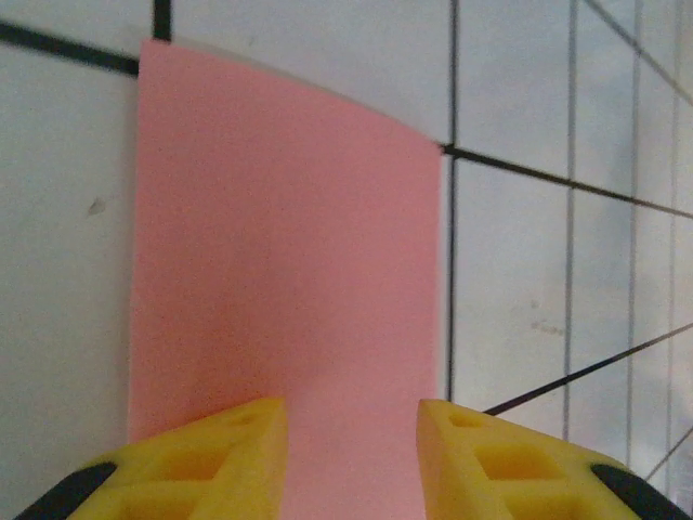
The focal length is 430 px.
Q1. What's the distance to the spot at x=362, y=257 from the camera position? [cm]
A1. Around 12.4 centimeters

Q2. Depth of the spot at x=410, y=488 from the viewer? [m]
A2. Around 0.141 meters

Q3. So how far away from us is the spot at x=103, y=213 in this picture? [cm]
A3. Around 8.1 centimeters

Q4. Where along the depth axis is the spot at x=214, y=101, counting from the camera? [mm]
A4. Around 95 millimeters

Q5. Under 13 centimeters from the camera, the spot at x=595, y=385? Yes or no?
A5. No

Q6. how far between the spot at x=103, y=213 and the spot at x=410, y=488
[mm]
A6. Around 124 millimeters

